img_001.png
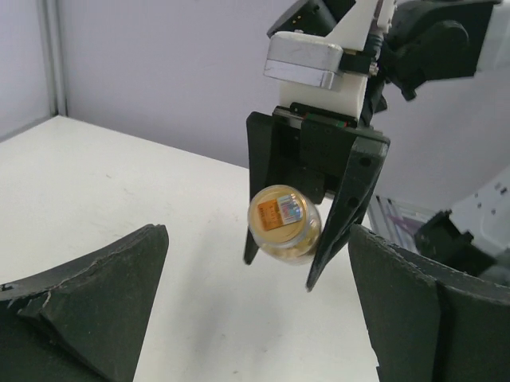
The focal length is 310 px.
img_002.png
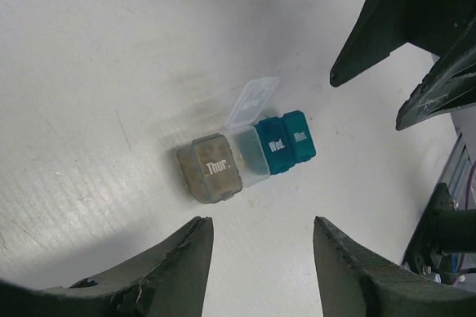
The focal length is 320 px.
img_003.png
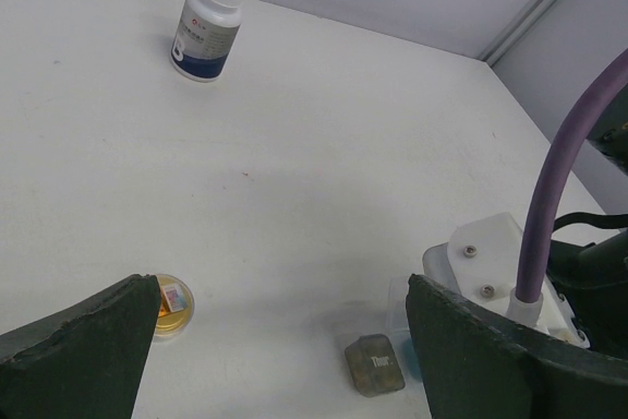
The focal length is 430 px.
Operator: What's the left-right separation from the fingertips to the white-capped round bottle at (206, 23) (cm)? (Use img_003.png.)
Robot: Maybe 6.5 cm left.
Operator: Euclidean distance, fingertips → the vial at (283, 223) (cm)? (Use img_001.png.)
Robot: Something like 5.0 cm.
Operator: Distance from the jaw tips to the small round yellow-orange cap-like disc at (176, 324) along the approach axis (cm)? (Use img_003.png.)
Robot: 3.8 cm more.
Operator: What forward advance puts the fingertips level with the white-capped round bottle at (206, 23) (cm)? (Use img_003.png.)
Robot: Estimated 28.1 cm.
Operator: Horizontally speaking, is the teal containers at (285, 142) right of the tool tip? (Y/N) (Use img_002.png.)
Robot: Y.
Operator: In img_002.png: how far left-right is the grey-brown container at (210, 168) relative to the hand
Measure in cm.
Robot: Estimate: 3.1 cm left.
